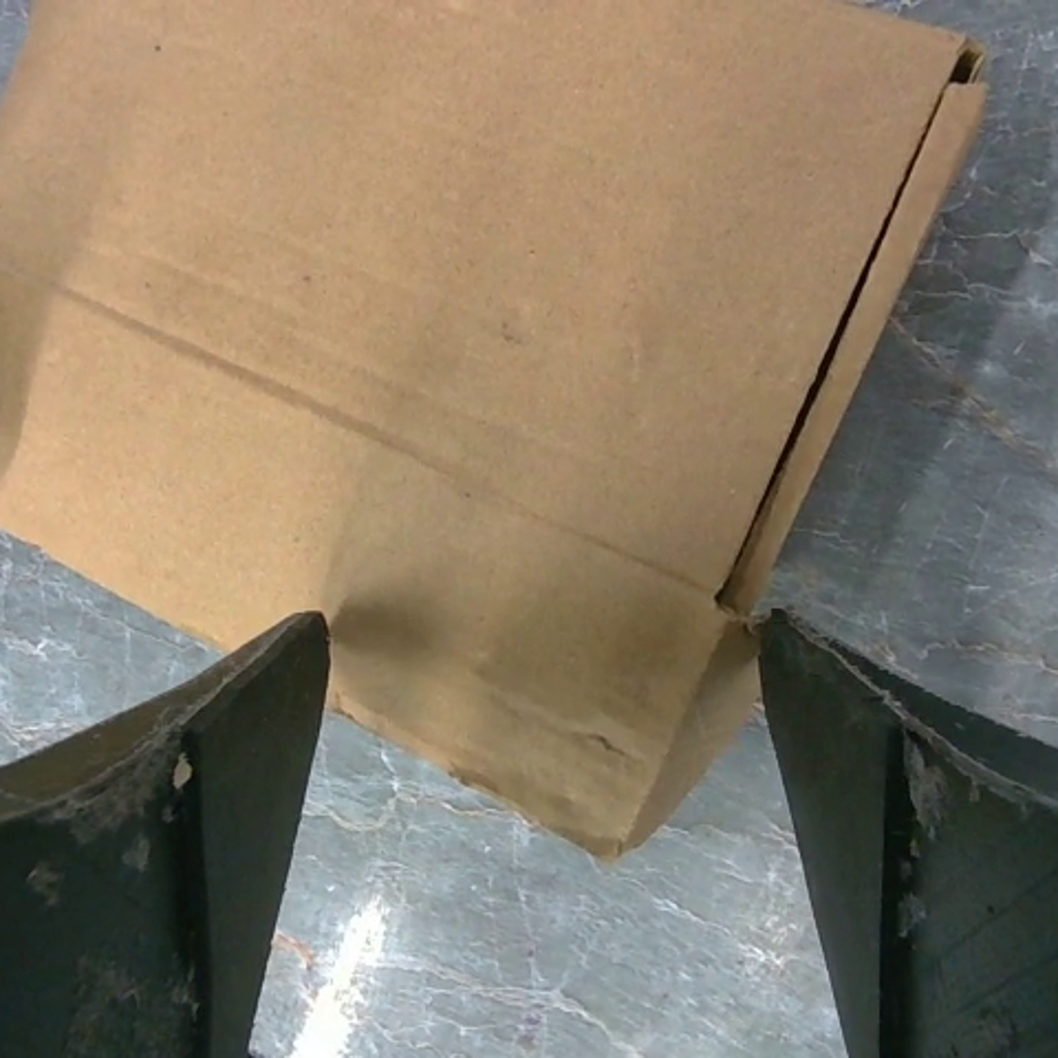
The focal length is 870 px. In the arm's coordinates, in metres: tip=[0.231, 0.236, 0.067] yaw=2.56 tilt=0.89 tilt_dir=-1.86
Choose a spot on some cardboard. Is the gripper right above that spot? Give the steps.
Cardboard: pixel (441, 325)
Going straight down, the gripper lands at: (540, 635)
Gap right in the image ~ -0.014 m
Gap up in the image ~ 0.053 m
Image right, in the arm's axes = (cos(yaw), sin(yaw)) = (cos(2.56), sin(2.56)) = (-0.836, 0.549)
Image up, in the arm's axes = (-sin(yaw), cos(yaw)) = (-0.549, -0.836)
Move = gap right * image right + gap up * image up = -0.014 * (-0.836, 0.549) + 0.053 * (-0.549, -0.836) = (-0.017, -0.052) m
Goal = tip + move = (0.231, 0.236) + (-0.017, -0.052) = (0.214, 0.184) m
Distance to move = sqrt((-0.017)**2 + (-0.052)**2) = 0.055 m
Lined up (within 0.02 m)? 0.055 >= 0.02, so no
